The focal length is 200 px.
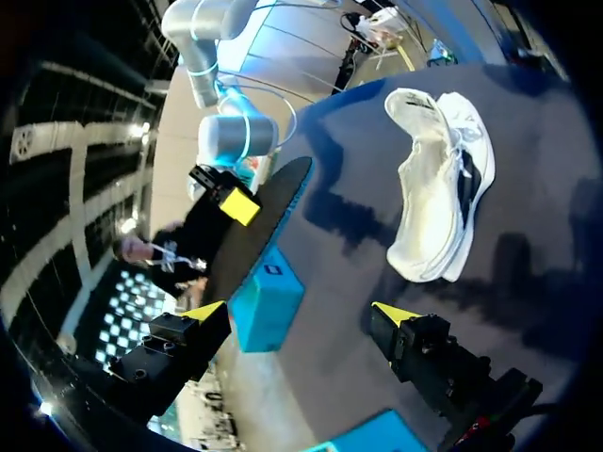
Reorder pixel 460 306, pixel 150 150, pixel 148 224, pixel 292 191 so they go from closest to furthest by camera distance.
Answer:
pixel 292 191
pixel 460 306
pixel 150 150
pixel 148 224

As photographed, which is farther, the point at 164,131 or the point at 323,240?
the point at 164,131

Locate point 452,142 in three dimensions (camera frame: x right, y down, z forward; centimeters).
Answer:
(16.3, -9.4, 15.0)

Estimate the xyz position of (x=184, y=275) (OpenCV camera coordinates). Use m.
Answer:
(-0.159, 0.062, 0.236)

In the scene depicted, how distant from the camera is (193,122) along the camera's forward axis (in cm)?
170.0

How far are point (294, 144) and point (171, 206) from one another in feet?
6.903

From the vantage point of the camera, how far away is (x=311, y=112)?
761mm

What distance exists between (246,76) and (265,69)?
223mm

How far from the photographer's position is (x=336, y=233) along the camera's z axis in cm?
48.9

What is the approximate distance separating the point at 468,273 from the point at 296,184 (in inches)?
10.22

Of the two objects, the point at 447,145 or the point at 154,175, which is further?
the point at 154,175

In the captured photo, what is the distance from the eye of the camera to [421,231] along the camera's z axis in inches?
9.02

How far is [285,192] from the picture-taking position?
15.5cm

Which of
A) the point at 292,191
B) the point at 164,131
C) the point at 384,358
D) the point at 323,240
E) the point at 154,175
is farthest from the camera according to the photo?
the point at 154,175

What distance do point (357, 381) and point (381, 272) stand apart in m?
0.241

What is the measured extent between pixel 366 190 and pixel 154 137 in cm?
658.7

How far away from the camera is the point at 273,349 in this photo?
625 mm

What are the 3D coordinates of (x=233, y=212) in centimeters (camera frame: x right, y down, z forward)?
(-6.5, -1.8, 18.7)

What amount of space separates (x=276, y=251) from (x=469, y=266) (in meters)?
0.657

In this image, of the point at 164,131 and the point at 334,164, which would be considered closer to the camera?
the point at 334,164

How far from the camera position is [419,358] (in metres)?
0.052

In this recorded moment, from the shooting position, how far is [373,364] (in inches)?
11.77

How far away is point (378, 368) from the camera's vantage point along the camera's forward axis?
0.286 meters
